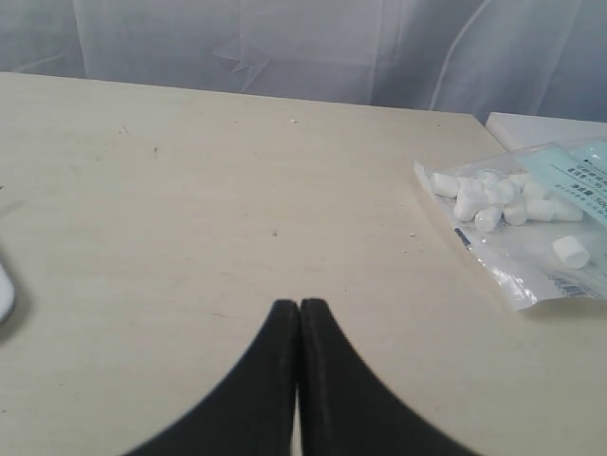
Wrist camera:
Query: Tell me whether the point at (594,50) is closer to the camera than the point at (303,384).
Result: Nope
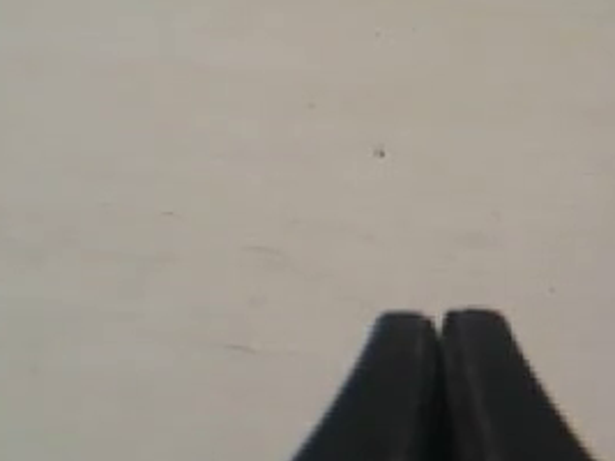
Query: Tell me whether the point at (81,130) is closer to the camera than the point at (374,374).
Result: Nope
